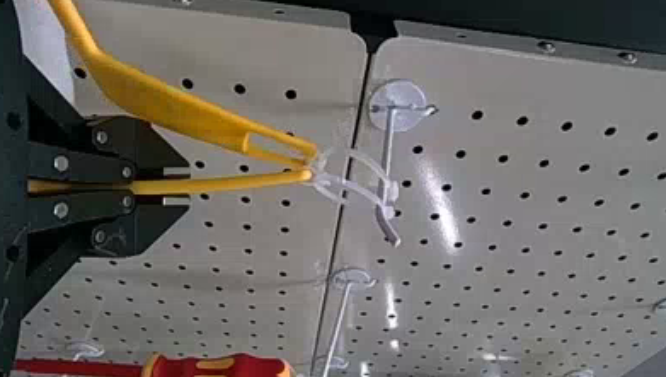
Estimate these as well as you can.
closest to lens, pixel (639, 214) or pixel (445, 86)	Pixel (445, 86).
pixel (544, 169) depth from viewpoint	25.0cm.
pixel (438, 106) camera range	21.9cm.
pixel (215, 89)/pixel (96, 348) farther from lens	Pixel (96, 348).
